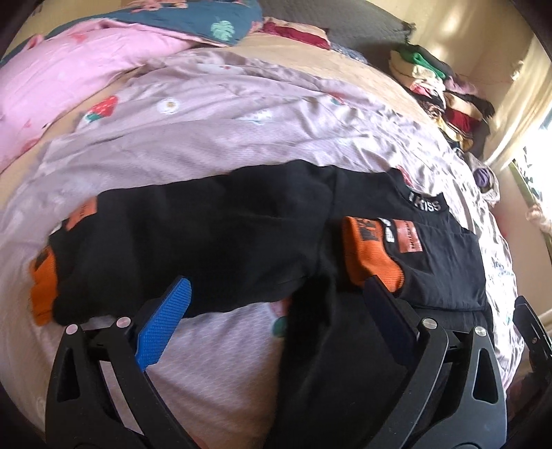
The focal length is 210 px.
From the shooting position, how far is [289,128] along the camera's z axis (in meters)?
0.308

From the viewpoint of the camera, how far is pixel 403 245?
23.1 centimetres

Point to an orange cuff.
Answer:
(42, 290)

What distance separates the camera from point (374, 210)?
0.246 metres

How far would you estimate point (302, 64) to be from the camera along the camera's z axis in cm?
64.9

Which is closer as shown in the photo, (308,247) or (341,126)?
(308,247)

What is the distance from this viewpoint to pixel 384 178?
0.285 meters

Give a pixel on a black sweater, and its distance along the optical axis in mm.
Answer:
(224, 242), 172 mm

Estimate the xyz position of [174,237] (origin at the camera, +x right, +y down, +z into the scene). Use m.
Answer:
(-0.086, 0.015, 0.167)

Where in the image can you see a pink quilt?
[62, 78]

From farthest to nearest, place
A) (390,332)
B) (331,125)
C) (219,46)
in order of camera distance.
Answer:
(219,46), (331,125), (390,332)

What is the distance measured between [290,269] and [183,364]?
0.377 feet

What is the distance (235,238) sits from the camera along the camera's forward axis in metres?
0.176

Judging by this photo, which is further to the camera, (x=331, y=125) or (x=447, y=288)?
(x=331, y=125)

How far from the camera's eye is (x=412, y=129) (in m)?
0.505

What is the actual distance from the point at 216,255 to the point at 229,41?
869 mm

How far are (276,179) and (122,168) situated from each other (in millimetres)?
176

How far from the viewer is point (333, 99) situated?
436 millimetres

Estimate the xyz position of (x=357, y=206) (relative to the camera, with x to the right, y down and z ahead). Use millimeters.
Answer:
(98, -16, 238)

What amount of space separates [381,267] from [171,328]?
0.184 metres
